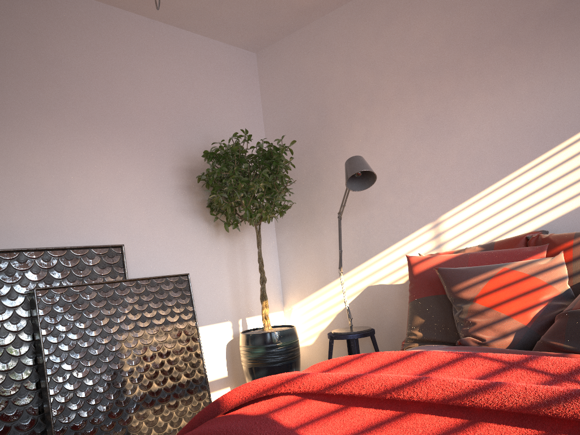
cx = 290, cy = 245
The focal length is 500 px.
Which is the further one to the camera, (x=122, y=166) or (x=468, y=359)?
(x=122, y=166)

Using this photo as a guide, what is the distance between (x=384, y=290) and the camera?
365cm

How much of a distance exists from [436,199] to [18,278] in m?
2.59

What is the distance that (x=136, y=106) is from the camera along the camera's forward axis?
139 inches

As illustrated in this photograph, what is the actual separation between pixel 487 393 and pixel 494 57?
8.37ft

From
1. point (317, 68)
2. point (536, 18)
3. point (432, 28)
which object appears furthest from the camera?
point (317, 68)

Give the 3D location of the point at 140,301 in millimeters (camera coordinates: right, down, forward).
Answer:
(-949, 358, 3178)

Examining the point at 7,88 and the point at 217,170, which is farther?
the point at 217,170

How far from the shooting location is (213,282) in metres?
3.84

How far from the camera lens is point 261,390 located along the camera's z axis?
1.62 m

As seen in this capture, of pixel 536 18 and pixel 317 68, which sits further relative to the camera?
pixel 317 68

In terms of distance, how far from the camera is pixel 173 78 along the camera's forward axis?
149 inches

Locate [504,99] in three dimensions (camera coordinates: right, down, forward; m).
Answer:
(1.30, -0.88, 3.03)

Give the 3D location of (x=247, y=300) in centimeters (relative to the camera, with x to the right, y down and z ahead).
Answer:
(-35, 45, 407)

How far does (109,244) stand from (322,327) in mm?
1798

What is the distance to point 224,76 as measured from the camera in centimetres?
416

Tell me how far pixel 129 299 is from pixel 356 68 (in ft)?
7.63

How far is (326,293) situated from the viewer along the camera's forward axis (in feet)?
13.2

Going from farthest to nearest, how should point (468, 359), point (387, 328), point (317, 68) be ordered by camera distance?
point (317, 68) > point (387, 328) > point (468, 359)

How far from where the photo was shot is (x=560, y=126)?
283cm

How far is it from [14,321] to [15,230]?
1.72ft

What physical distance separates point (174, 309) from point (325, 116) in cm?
189

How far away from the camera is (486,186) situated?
312 centimetres
